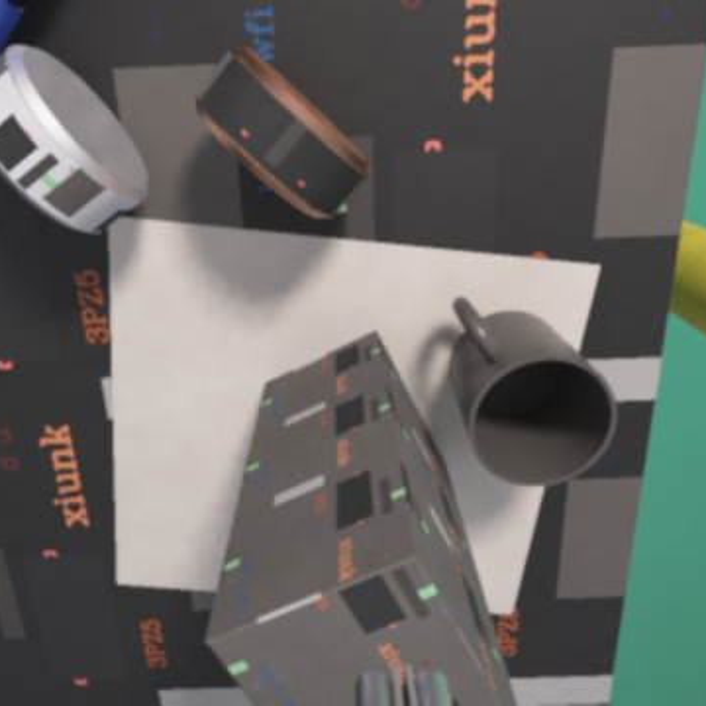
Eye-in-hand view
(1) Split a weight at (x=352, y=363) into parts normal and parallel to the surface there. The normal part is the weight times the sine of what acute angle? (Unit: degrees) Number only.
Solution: 0
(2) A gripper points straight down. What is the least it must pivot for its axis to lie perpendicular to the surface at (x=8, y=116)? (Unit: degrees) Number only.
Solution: 20
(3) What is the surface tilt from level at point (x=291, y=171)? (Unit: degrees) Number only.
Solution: 17
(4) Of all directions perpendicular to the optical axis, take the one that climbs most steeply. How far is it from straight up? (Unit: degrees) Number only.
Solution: 68
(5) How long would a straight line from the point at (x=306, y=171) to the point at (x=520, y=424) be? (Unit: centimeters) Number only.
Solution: 21.1
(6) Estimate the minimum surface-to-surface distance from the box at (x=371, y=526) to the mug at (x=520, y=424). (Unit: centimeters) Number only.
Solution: 2.3
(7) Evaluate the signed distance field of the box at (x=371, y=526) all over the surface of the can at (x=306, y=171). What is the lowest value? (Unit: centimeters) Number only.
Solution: 8.0
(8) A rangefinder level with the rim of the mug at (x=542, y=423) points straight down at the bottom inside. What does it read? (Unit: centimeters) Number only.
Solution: 7.3
